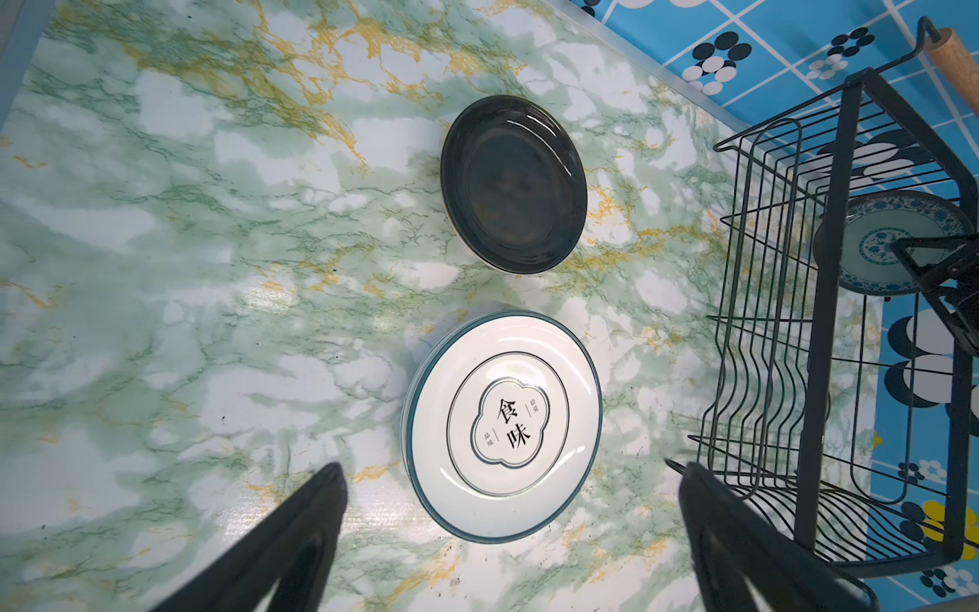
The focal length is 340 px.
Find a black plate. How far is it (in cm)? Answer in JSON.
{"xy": [514, 189], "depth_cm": 32.5}
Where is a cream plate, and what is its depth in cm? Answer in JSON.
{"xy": [501, 424], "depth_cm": 30.2}
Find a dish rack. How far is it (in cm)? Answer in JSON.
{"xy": [776, 442], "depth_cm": 50.7}
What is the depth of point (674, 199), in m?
0.437
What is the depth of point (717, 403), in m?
0.449
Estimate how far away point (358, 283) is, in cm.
28.7
